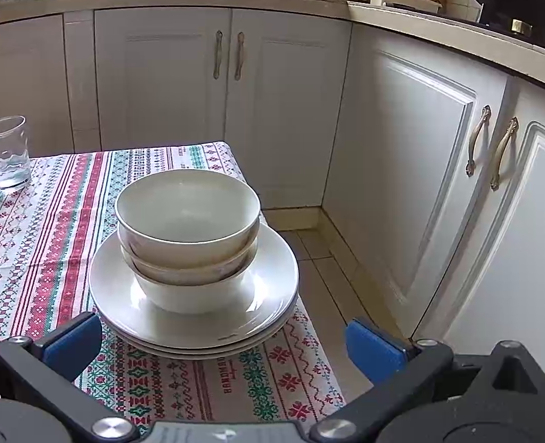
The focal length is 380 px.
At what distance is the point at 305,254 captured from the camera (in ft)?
4.267

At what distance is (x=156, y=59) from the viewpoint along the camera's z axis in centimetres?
95.9

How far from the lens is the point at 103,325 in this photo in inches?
11.95

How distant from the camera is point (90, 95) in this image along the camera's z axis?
0.954 meters

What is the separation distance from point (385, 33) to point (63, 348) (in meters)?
1.014

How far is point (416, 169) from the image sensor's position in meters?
0.850

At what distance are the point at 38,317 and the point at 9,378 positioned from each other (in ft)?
0.921

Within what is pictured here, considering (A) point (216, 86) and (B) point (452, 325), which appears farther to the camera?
(A) point (216, 86)

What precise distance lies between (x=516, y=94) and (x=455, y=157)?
201mm

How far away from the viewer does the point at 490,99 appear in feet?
1.956

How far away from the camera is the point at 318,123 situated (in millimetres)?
1200

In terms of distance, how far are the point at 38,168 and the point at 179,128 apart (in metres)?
0.601

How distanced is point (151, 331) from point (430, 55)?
2.582ft

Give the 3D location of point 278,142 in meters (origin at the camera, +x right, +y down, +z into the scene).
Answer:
(0.022, -0.251, 1.202)

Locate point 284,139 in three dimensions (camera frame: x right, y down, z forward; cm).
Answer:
(4.0, -26.1, 120.1)

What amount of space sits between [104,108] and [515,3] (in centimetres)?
111.4

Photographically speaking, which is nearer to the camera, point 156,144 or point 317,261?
point 156,144

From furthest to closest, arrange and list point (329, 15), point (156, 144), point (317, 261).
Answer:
point (317, 261), point (156, 144), point (329, 15)

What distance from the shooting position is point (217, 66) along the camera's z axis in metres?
1.019

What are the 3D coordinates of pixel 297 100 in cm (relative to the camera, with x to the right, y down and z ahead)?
(8.1, -37.0, 113.9)

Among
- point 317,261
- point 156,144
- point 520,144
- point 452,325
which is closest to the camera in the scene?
point 520,144

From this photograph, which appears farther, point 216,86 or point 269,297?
point 216,86

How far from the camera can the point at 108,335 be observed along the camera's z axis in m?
0.295
